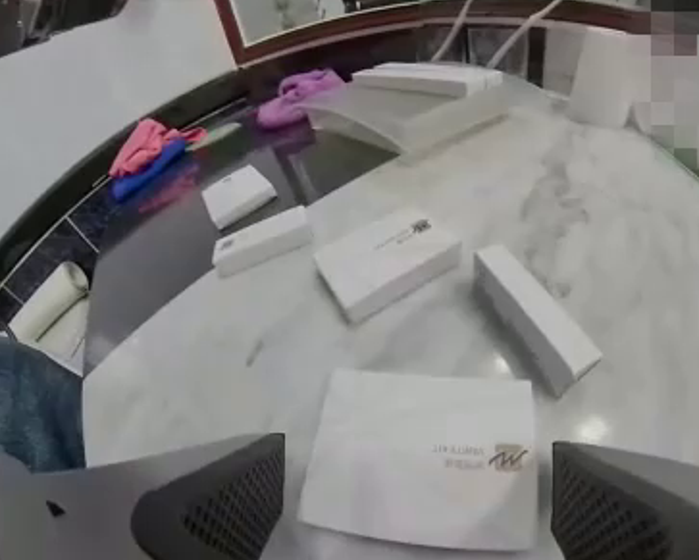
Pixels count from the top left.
The depth at the spot at pixel (474, 470) is 80 mm.
The flat square white packet located at (420, 458) sits 90 mm from the camera.
The distance from the flat square white packet located at (420, 458) to the spot at pixel (474, 470) is 20 mm.
The spot at pixel (232, 457) has a depth from the camera of 72 mm.
The spot at pixel (468, 141) is at a depth of 253 mm.
The Euclidean distance from the spot at pixel (486, 516) to the spot at pixel (609, 272) measures 141 mm.
